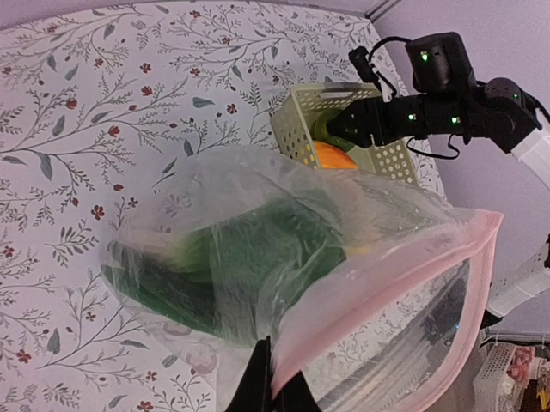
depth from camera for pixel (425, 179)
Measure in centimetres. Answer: It's 61.6 cm away.
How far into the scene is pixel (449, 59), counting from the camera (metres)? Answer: Pixel (449, 59) sits about 0.257 m away.
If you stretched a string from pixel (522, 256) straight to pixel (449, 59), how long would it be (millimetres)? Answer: Roughly 624 mm in a straight line.
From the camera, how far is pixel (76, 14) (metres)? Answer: Roughly 0.317 m.
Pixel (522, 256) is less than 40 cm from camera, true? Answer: no
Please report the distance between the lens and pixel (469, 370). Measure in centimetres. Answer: 61.7 cm, roughly.
